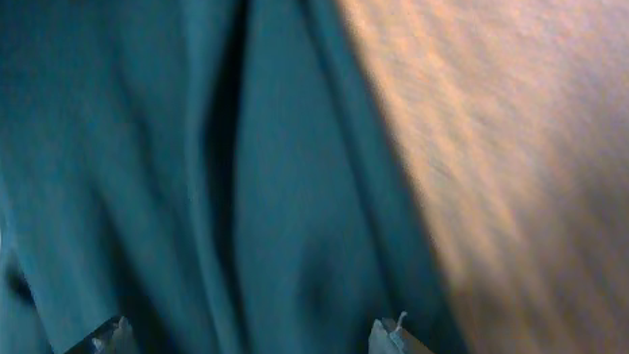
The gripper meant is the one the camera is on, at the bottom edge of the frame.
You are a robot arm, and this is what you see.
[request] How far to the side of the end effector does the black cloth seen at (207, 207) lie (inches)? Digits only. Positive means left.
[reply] 0.7
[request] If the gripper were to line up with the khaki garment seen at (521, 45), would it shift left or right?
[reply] right
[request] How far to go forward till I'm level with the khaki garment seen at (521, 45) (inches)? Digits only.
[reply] 4.5
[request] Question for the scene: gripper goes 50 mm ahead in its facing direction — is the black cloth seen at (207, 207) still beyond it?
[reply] Yes.
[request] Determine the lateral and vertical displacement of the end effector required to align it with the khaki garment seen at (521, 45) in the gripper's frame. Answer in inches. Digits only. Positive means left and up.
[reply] [-4.3, 2.0]
